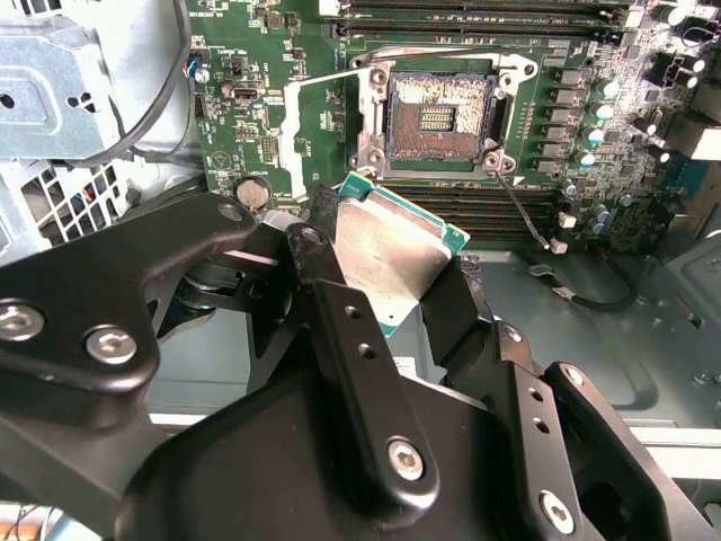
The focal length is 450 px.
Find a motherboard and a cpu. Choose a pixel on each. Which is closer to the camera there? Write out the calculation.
Motherboard: pixel (282, 67), depth ~ 24.6 cm
Cpu: pixel (395, 251), depth ~ 14.7 cm
Depths: 14.7 < 24.6
Closer to the camera: cpu
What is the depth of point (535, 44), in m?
0.235
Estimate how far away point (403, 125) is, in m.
0.259
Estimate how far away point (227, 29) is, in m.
0.236
